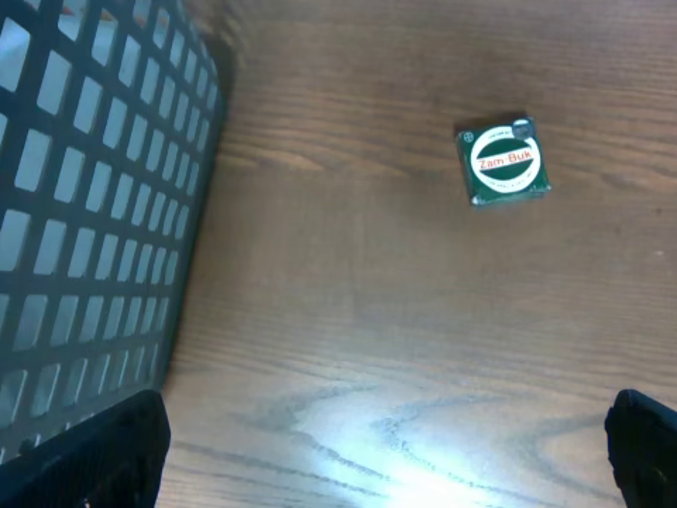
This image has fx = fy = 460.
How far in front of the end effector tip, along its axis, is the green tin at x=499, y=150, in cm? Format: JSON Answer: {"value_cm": 30.5}
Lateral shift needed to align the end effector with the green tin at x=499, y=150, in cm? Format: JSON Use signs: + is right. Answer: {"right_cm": 9.6}
